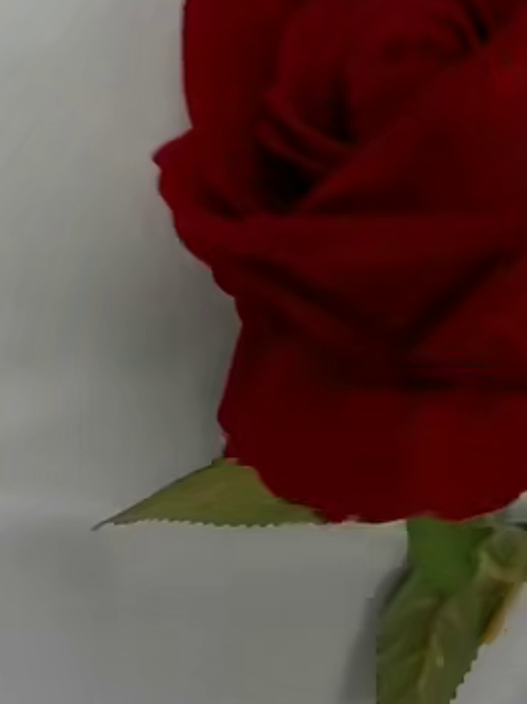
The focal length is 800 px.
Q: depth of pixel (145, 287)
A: 147 millimetres.
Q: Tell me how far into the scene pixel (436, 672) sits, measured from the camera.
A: 199 millimetres.
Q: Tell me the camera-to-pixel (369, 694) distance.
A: 205 millimetres.
